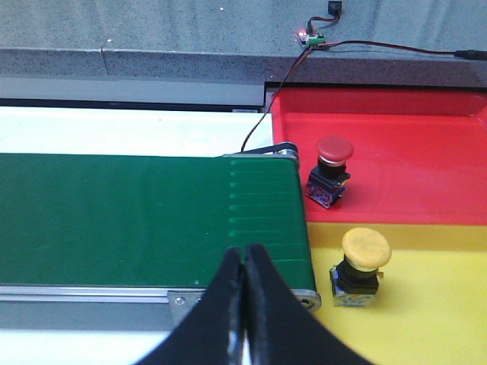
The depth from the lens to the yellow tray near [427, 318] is 33.0 cm.
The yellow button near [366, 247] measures 3.6 cm across.
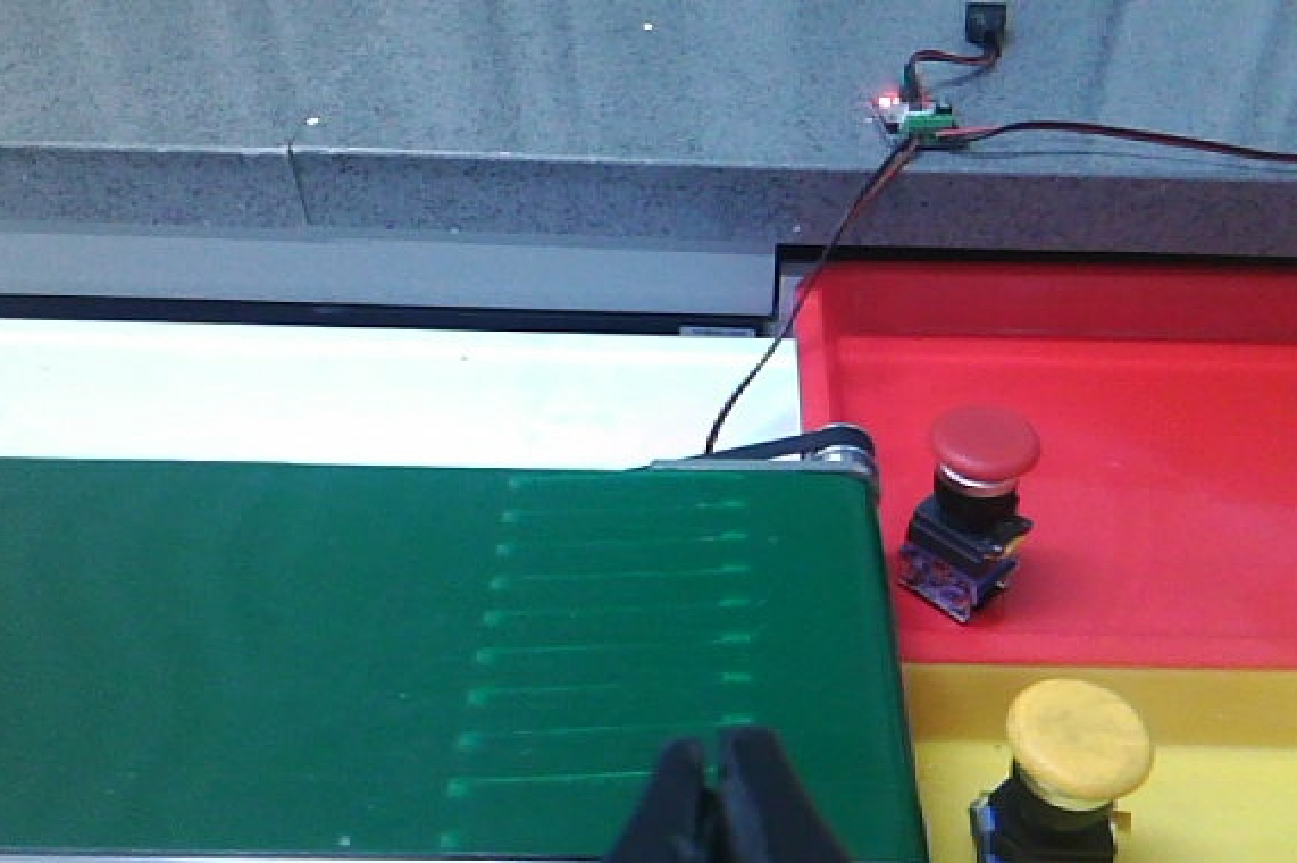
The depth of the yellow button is 29.5 cm.
